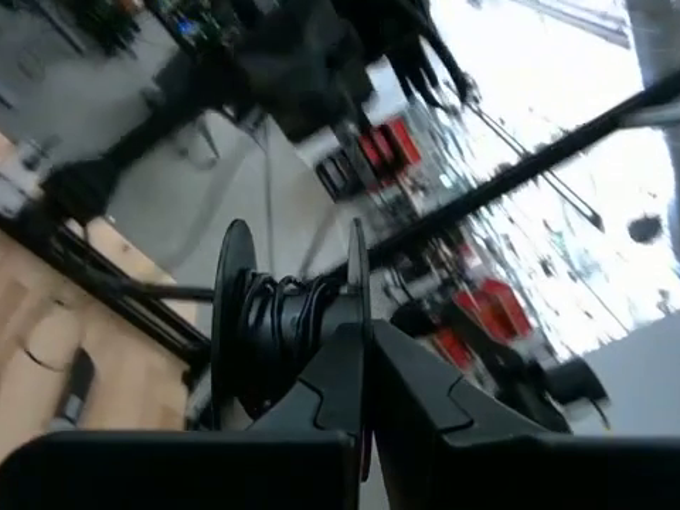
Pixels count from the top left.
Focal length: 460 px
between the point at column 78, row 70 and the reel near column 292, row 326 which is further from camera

point at column 78, row 70

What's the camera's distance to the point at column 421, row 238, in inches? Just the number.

29.6

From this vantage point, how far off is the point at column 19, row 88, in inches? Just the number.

78.4

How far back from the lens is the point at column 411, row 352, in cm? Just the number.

8.5

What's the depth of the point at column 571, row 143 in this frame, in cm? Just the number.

68.5

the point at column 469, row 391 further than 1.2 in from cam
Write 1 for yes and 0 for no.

1

